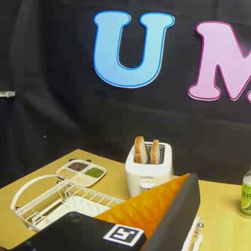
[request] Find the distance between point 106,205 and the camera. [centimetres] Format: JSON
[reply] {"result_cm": 67.9}
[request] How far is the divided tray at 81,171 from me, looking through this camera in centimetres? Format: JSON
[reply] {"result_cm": 84.9}
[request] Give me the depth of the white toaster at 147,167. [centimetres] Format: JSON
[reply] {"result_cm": 61.8}
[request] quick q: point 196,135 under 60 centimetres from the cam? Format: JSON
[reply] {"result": false}
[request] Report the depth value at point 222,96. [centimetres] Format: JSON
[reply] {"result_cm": 75.2}
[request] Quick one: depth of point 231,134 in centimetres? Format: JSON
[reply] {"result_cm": 78.0}
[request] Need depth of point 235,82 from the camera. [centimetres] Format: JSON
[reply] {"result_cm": 71.9}
